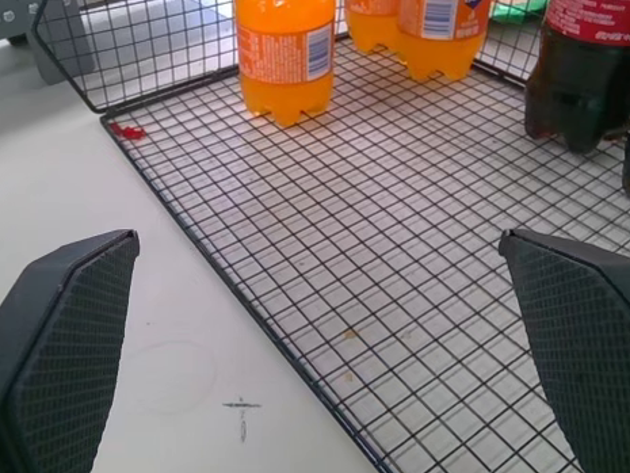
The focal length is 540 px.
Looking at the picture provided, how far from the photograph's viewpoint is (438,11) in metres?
0.35

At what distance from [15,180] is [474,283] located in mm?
273

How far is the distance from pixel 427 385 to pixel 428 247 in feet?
0.26

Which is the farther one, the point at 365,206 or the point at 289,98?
the point at 289,98

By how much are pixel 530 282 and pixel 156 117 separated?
1.066 ft

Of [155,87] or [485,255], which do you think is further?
[155,87]

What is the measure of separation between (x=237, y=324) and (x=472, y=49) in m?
0.27

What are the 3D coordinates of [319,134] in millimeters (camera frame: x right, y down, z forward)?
(3, -67, 350)

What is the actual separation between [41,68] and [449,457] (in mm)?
388

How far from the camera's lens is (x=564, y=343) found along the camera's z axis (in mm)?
86

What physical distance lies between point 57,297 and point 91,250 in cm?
1.5

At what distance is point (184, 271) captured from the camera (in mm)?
263

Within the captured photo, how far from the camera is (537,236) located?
0.10 meters

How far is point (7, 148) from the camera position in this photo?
0.34 m

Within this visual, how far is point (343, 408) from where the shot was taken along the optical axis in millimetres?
211

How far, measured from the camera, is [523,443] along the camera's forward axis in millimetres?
202

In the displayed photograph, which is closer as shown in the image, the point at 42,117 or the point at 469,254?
the point at 469,254

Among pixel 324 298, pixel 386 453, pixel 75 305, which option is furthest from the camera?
pixel 324 298

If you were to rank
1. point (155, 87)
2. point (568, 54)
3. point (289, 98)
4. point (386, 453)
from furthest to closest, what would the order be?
point (155, 87), point (289, 98), point (568, 54), point (386, 453)

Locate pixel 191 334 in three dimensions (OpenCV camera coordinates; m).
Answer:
(-0.055, 0.043, 0.236)

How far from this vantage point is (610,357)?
7.5cm

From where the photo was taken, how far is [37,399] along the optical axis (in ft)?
0.20

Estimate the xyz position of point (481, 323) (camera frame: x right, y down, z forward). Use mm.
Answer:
(73, 38, 241)
